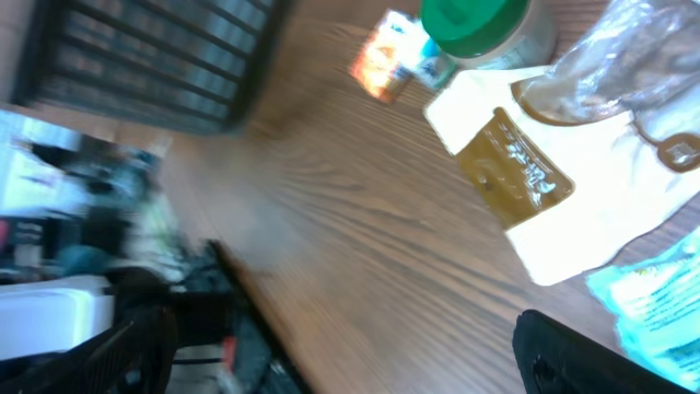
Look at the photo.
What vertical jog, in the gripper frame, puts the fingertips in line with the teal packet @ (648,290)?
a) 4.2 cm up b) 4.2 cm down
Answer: b) 4.2 cm down
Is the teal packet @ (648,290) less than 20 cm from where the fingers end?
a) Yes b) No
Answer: a) Yes
